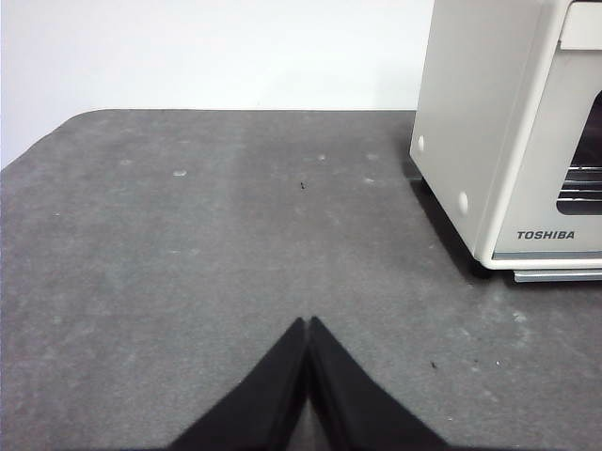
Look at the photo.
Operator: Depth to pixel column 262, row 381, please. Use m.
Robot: 0.087 m.
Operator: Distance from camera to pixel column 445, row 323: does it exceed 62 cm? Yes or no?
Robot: No.
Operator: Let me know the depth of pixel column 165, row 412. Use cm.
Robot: 23.6 cm.
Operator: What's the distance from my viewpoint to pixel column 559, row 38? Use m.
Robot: 0.226 m.
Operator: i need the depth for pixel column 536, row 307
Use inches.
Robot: 12.3 in.
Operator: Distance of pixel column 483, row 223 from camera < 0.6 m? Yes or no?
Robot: Yes.
